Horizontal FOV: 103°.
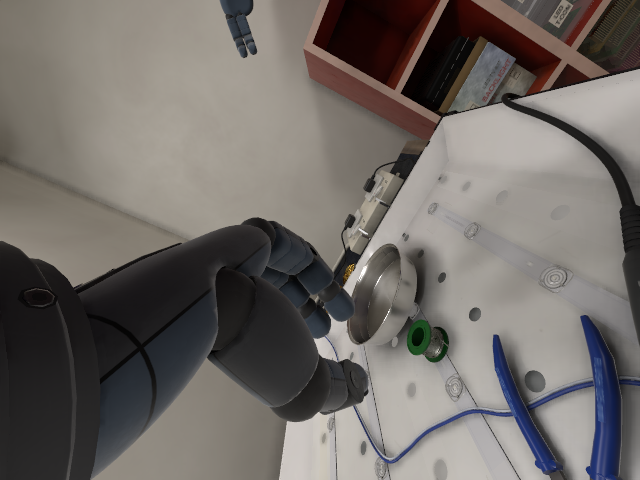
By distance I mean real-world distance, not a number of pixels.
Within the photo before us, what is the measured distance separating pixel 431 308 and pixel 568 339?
0.452 ft

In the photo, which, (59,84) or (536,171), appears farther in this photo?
(59,84)

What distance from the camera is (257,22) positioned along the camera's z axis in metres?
1.048

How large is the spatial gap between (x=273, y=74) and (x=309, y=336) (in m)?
1.289

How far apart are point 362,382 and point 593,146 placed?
22.7cm

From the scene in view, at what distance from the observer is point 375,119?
116.5cm

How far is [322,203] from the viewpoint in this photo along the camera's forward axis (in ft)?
4.277

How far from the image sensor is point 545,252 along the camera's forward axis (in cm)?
19.8

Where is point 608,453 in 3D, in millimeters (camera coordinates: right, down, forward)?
(135, 100, 120)

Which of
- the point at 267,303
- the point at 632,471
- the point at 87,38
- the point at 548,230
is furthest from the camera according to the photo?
the point at 87,38

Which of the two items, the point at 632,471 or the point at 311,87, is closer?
the point at 632,471

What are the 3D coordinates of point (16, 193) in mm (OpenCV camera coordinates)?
(-1312, -201, 1101)

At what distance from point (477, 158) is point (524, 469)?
311mm

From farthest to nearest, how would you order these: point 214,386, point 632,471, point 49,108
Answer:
point 49,108, point 214,386, point 632,471

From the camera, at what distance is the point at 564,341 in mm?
162

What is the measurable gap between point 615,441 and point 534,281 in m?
0.102

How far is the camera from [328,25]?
35.15 inches

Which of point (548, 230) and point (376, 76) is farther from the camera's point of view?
point (376, 76)

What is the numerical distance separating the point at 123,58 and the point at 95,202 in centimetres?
69.3

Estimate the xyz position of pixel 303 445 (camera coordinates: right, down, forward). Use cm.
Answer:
(-2.8, 35.3, 43.8)

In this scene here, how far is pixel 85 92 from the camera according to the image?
3.763ft

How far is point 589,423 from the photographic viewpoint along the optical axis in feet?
0.446

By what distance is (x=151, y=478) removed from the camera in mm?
537
